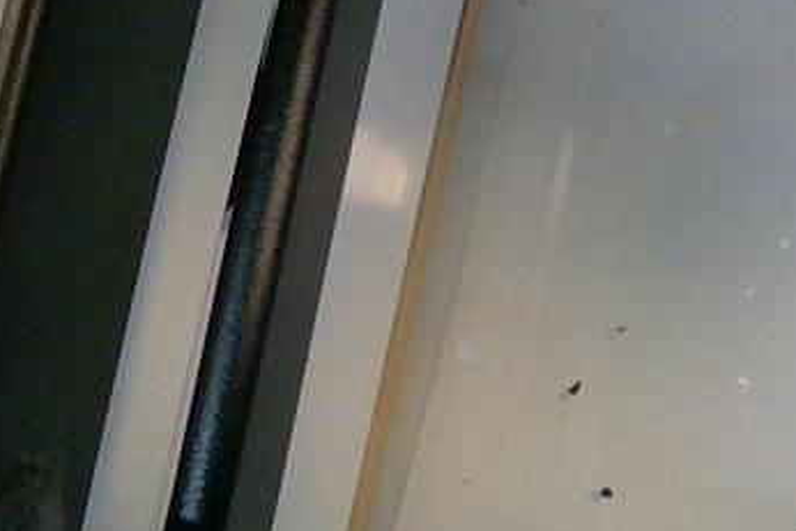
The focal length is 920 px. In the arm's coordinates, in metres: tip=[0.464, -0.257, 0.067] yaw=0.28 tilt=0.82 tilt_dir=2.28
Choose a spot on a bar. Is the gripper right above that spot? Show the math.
Bar: pixel (272, 194)
Spot straight below the gripper: (611, 492)
Error right in the image ≈ -0.010 m
Error up in the image ≈ 0.029 m
Image right, in the arm's axes = (cos(yaw), sin(yaw)) = (cos(0.28), sin(0.28)) = (0.961, 0.276)
Image up, in the arm's axes = (-sin(yaw), cos(yaw)) = (-0.276, 0.961)
Move = error right · image right + error up · image up = -0.010 · (0.961, 0.276) + 0.029 · (-0.276, 0.961) = (-0.018, 0.025) m
New position = tip + move = (0.464, -0.257) + (-0.018, 0.025) = (0.446, -0.232) m
Distance to move = √((-0.018)² + 0.025²) = 0.031 m
Lined up (within 0.02 m)? 0.031 ≥ 0.02, so no
